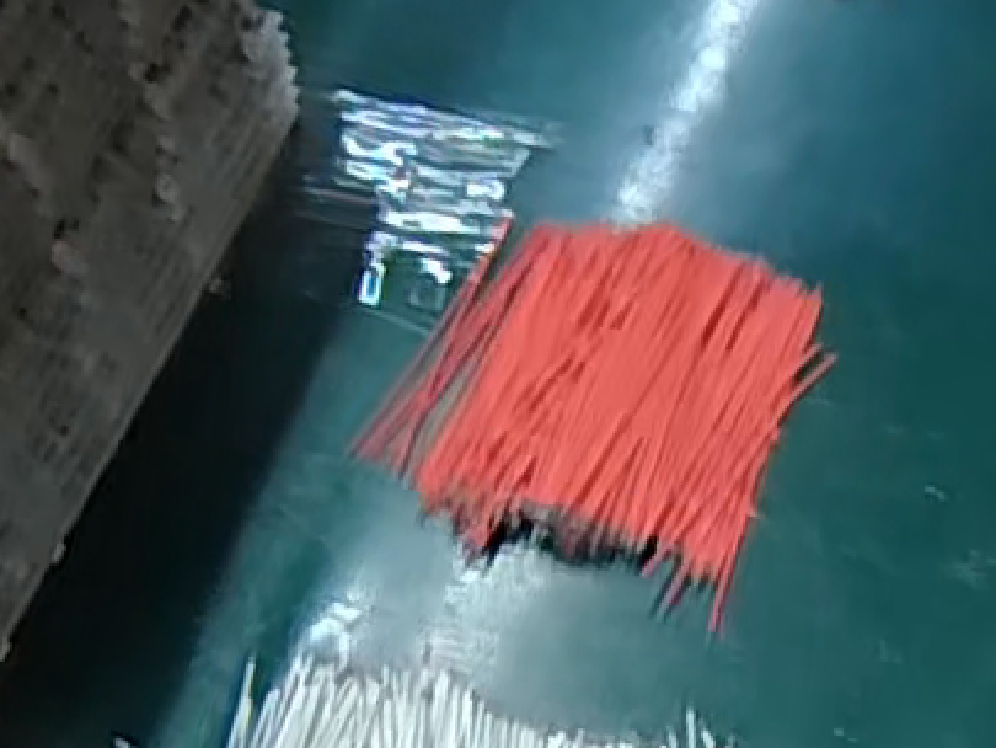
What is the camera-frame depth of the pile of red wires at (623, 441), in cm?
38.3
